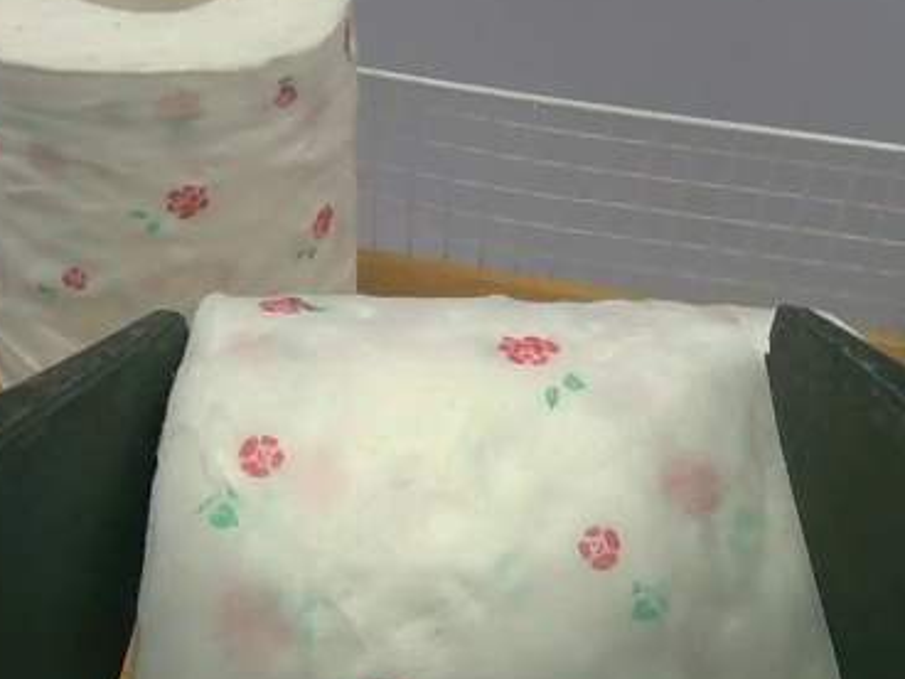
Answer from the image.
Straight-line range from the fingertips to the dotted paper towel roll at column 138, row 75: 0.103 m.
